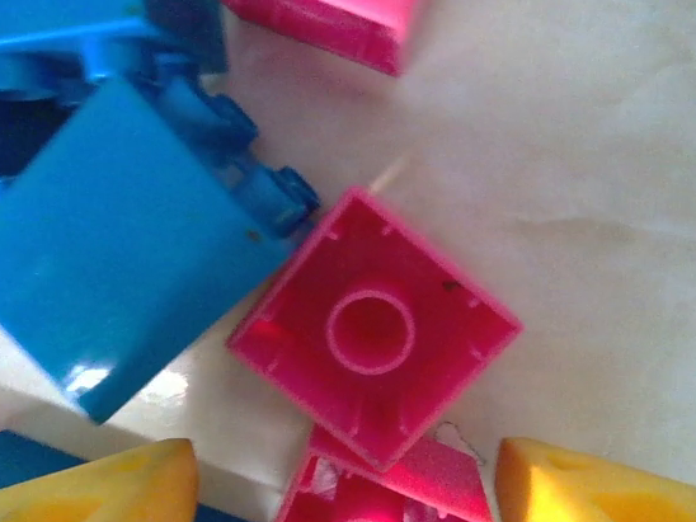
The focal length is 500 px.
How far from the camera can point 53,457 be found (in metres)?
0.105

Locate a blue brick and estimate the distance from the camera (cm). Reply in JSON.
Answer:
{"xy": [116, 244], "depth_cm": 6.6}

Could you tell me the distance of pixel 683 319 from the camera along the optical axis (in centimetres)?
9.1

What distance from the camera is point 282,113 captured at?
0.301 ft

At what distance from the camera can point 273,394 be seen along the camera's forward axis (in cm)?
10.1

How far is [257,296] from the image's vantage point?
97 millimetres

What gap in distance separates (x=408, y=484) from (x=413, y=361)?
0.063ft

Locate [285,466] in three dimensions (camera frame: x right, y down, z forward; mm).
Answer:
(-13, 43, 104)

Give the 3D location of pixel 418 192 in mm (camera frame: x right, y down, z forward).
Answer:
(13, -12, 92)

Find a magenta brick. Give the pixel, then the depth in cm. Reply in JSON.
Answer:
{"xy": [376, 327], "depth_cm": 8.2}

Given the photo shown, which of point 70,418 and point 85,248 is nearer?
point 85,248

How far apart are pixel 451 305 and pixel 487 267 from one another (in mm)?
18

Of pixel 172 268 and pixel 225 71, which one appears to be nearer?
pixel 172 268

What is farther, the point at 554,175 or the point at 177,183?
the point at 554,175

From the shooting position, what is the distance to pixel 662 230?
89 millimetres

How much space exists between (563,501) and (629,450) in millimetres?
38

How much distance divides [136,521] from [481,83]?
8.7 centimetres

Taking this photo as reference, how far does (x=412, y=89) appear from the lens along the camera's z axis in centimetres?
8.9

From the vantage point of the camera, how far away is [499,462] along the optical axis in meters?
0.091
